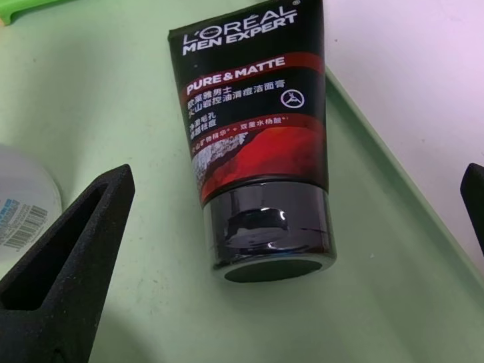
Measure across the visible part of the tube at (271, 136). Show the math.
Physical size ≈ 5.4 cm
Edges: (191, 153), (326, 126)
Size in the image = √((326 − 191)² + (153 − 126)²) = 138 px
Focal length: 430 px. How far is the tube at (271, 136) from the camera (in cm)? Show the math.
Distance = focal length × physical size ÷ size in the image = 430 × 5.4 ÷ 138 = 16.8 cm
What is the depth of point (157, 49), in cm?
21.5
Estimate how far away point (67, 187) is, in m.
0.199
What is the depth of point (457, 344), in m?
0.181
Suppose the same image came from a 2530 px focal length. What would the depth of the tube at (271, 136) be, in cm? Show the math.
Distance = focal length × physical size ÷ size in the image = 2530 × 5.4 ÷ 138 = 99.0 cm
